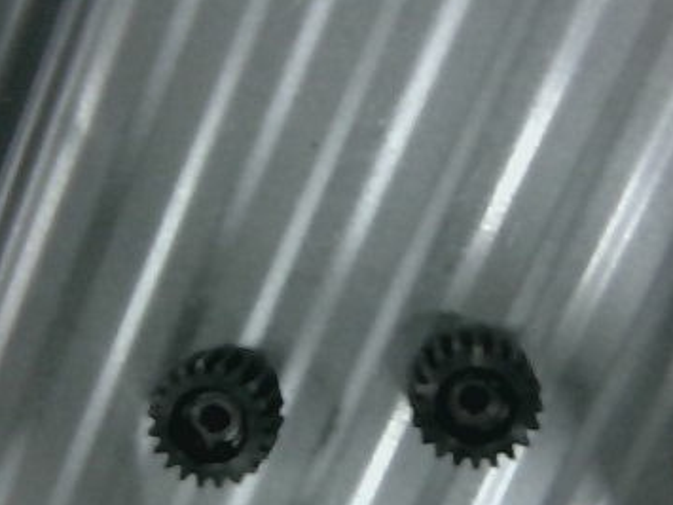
Measured across, the small black gear at x=215, y=412 comes to 0.02 meters.
